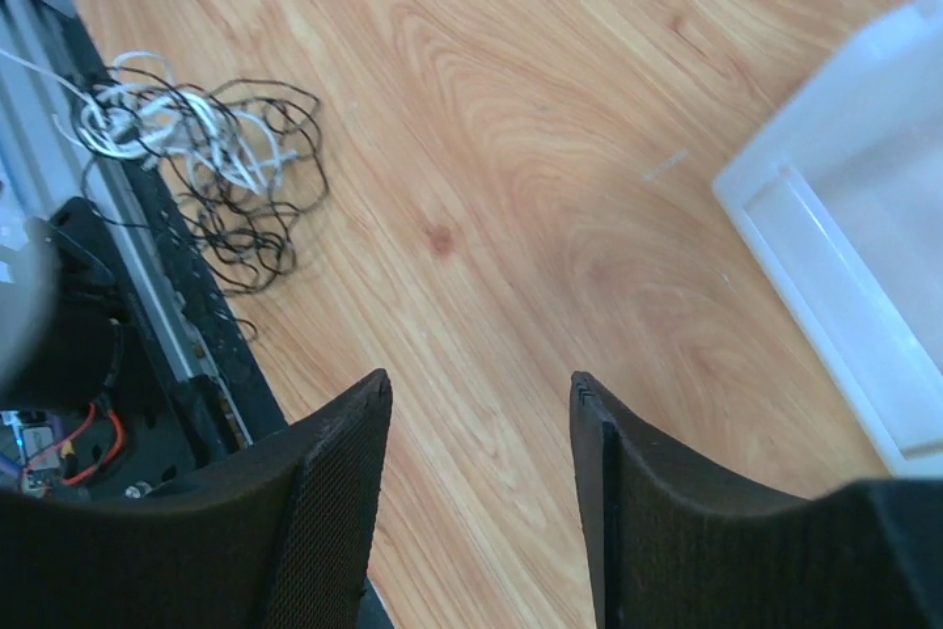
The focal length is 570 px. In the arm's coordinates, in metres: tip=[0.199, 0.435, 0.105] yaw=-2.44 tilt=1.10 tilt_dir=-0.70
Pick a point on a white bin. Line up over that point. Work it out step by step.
White bin: pixel (889, 190)
Spot straight below the gripper: (559, 401)
Gap right in the image ~ 0.127 m
Gap up in the image ~ 0.075 m
Image right, in the arm's axes = (cos(yaw), sin(yaw)) = (cos(-2.44), sin(-2.44)) = (-0.764, -0.645)
Image up, in the arm's axes = (-sin(yaw), cos(yaw)) = (0.645, -0.764)
Move = gap right * image right + gap up * image up = 0.127 * (-0.764, -0.645) + 0.075 * (0.645, -0.764) = (-0.049, -0.139) m
New position = tip + move = (0.199, 0.435) + (-0.049, -0.139) = (0.150, 0.296) m
Distance to move = sqrt((-0.049)**2 + (-0.139)**2) = 0.147 m
Lined up to begin with (within 0.02 m)? 0.147 >= 0.02, so no
